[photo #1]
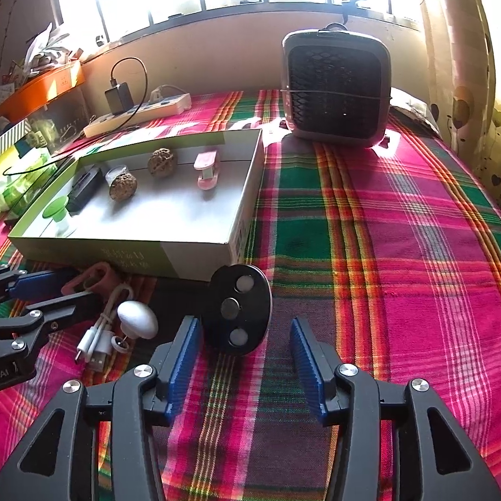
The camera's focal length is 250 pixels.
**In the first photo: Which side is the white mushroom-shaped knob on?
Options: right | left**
left

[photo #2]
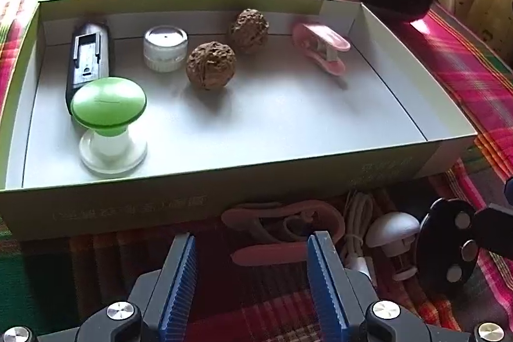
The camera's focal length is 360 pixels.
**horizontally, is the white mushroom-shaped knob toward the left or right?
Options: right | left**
right

